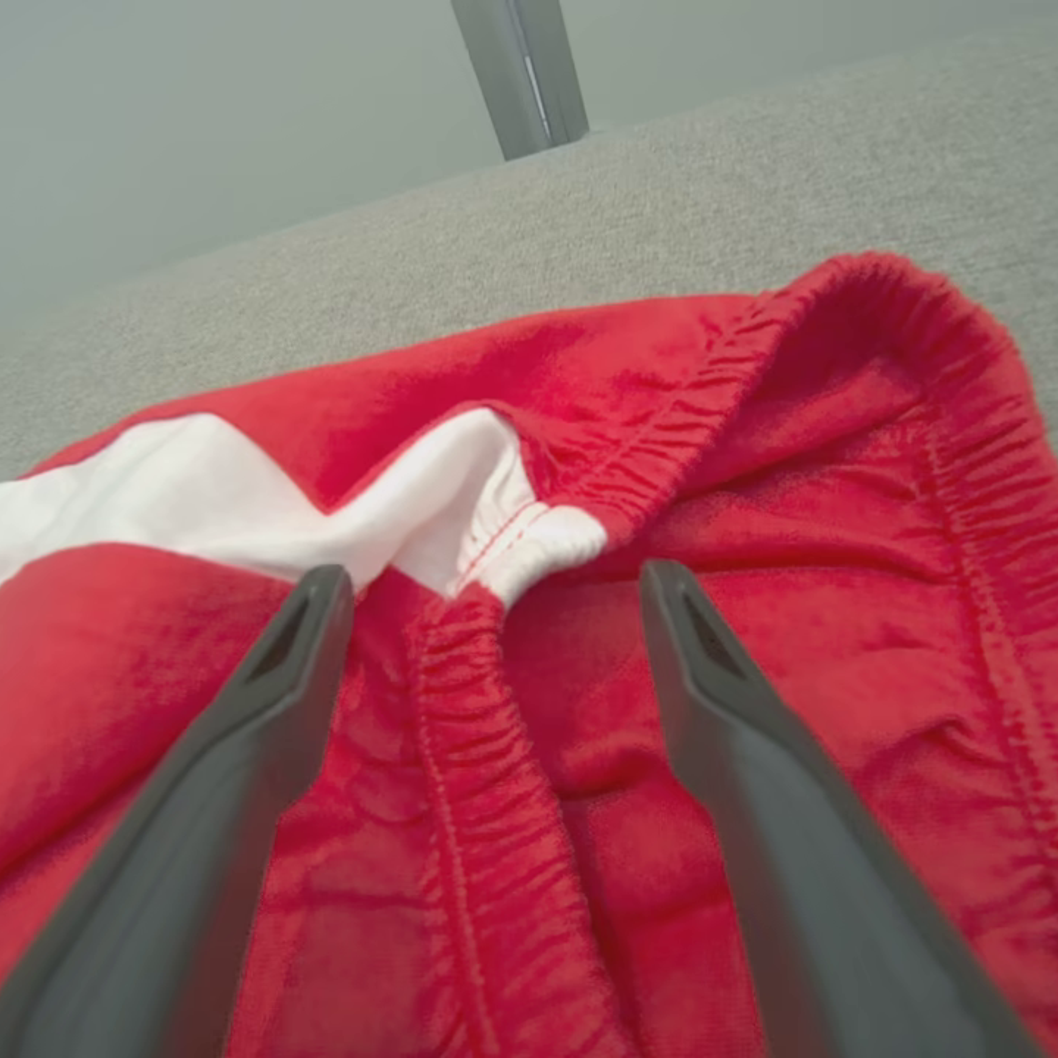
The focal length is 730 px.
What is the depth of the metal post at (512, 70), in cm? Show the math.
True size ≈ 6.9 cm
Edge pixels: (478, 81), (570, 54)
Size in pixels = √((570 − 478)² + (81 − 54)²) = 96 px
Distance = focal length × true size / size in pixels = 730 × 6.9 / 96 = 52.5 cm
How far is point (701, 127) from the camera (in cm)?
25.3
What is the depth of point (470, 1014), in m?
0.084
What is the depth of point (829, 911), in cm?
6.1
